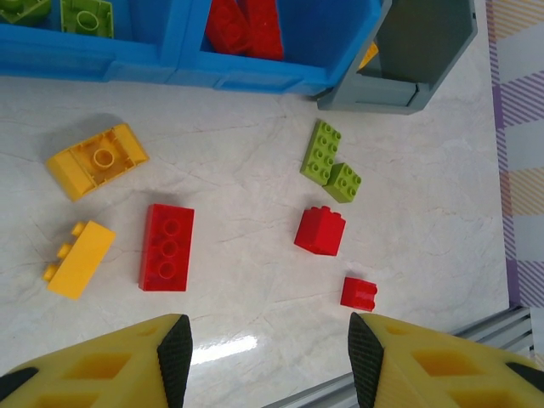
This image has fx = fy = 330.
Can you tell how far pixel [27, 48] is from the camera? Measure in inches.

7.2 inches

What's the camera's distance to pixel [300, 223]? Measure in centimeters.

34.6 centimeters

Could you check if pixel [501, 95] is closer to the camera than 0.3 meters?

no

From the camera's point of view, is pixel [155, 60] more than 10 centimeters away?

yes

